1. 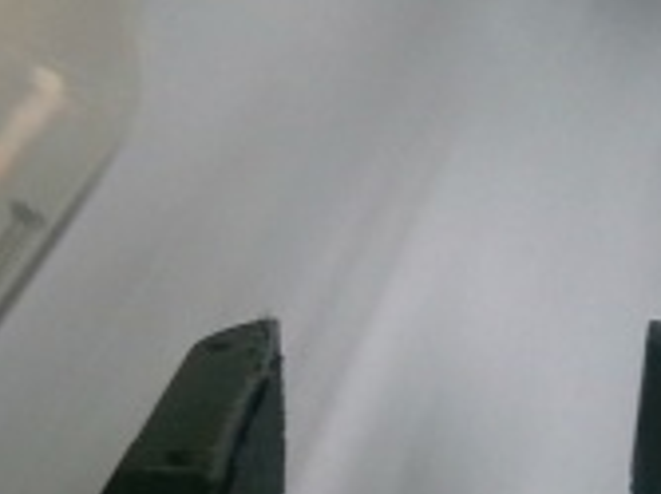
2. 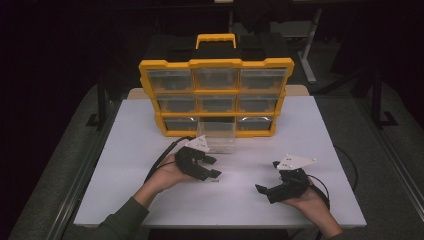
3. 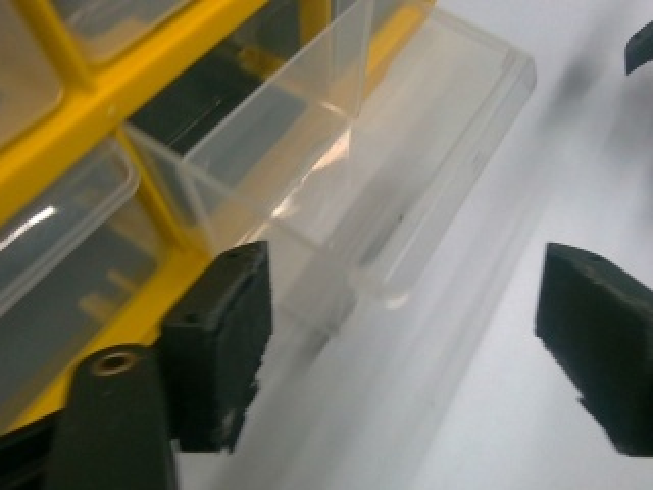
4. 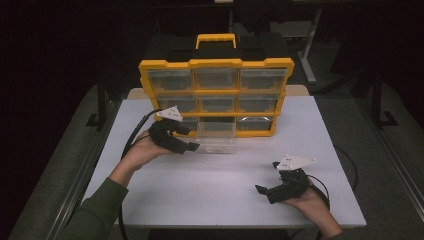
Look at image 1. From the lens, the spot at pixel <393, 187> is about 19 cm away.
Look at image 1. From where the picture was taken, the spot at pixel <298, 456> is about 16 cm away.
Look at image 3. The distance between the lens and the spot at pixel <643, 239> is 25 cm.
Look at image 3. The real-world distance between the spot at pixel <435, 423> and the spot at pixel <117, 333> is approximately 14 cm.
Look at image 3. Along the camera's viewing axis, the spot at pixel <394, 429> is 20 cm out.
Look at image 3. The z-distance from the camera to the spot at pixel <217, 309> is 7 cm.
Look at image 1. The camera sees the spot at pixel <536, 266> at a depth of 18 cm.
